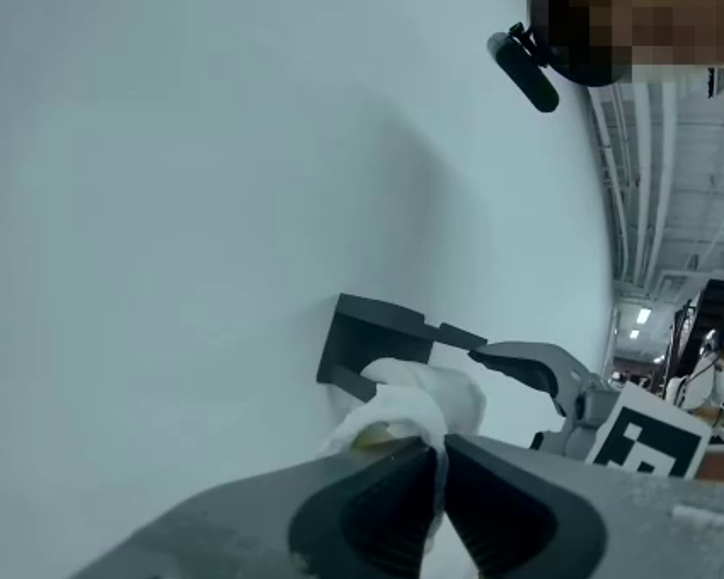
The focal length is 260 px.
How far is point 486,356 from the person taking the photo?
0.217 meters

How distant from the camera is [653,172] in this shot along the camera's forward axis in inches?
40.54

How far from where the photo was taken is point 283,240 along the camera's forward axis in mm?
242

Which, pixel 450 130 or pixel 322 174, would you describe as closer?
pixel 322 174

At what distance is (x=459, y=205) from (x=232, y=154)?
0.315m

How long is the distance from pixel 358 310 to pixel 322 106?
0.214m

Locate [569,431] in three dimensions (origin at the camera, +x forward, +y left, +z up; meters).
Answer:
(0.128, -0.142, -0.104)

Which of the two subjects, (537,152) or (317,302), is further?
(537,152)

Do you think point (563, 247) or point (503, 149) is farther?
point (563, 247)

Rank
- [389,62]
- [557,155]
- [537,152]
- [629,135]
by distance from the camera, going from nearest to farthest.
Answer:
[389,62]
[537,152]
[557,155]
[629,135]

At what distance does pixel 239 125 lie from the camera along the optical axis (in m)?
0.207

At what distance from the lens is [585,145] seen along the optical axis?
0.968 m

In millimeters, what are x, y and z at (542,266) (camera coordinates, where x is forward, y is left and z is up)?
(628, -520, 74)

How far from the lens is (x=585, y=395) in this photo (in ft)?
0.401

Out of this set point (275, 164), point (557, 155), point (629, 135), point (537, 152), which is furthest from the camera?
point (629, 135)

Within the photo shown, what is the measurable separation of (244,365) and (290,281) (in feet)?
0.284

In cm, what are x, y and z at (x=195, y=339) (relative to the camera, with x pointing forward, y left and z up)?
(20.6, 14.1, -4.0)

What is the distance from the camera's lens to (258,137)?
0.714 feet

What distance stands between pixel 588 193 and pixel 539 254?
0.959 m

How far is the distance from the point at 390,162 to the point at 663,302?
5011 millimetres

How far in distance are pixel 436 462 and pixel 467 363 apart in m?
0.384

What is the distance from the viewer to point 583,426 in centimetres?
11.8

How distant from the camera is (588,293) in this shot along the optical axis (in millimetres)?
1187
